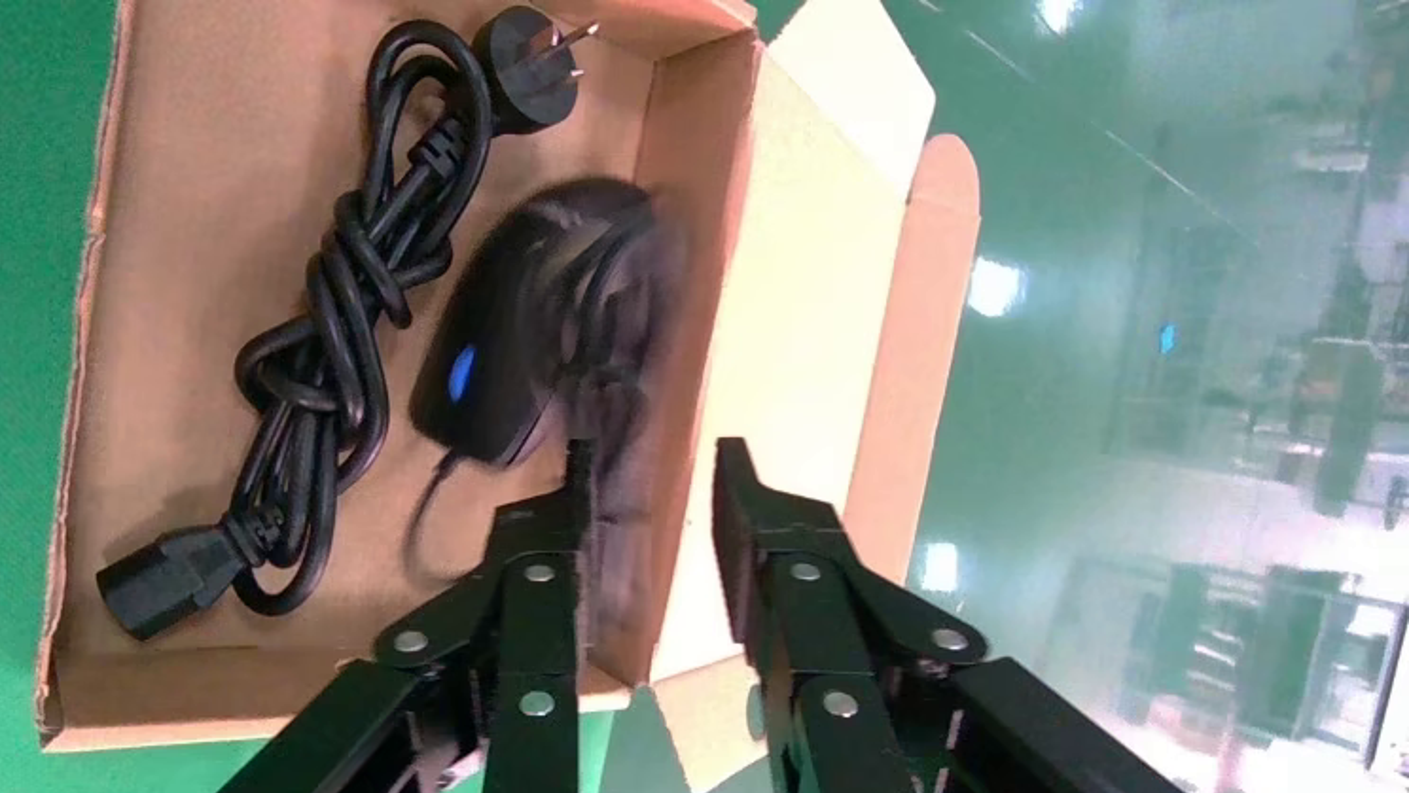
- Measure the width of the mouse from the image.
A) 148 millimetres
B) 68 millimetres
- B
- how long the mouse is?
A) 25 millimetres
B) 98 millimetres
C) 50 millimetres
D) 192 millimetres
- B
